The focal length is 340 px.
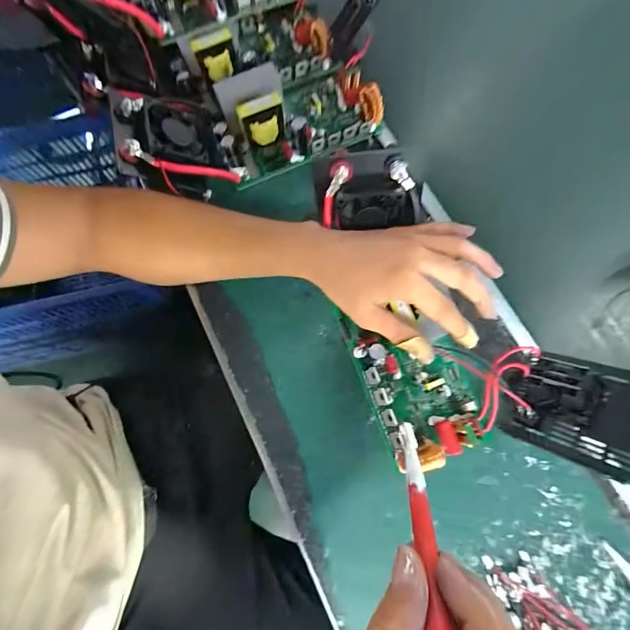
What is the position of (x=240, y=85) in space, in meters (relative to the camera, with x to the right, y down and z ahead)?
(-0.081, -0.250, 0.370)

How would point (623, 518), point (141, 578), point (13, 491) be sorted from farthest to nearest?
1. point (141, 578)
2. point (623, 518)
3. point (13, 491)

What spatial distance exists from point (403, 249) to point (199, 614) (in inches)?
20.14

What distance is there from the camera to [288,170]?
1.300 feet

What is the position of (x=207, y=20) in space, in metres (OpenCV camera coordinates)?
(-0.124, -0.338, 0.392)

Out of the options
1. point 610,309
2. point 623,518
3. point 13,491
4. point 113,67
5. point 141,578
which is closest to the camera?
point 13,491

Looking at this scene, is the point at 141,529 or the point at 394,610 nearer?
the point at 394,610

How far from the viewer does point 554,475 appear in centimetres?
30.6

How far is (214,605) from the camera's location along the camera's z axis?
0.443 m

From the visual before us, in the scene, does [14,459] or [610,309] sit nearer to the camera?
[14,459]

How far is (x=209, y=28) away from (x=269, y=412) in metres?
0.433

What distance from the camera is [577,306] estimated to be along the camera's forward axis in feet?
1.233

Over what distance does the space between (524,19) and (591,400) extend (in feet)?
4.254

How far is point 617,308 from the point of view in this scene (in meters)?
0.357

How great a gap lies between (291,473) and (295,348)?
0.384 feet

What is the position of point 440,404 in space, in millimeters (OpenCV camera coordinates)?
(118, 84, 321)

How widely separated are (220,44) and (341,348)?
0.373 metres

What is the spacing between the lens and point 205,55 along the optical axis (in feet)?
1.268

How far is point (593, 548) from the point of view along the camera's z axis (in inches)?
11.53

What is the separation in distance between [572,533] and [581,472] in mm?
52

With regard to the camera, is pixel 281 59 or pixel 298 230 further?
pixel 281 59

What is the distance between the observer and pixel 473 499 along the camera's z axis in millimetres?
303

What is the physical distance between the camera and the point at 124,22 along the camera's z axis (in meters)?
0.353
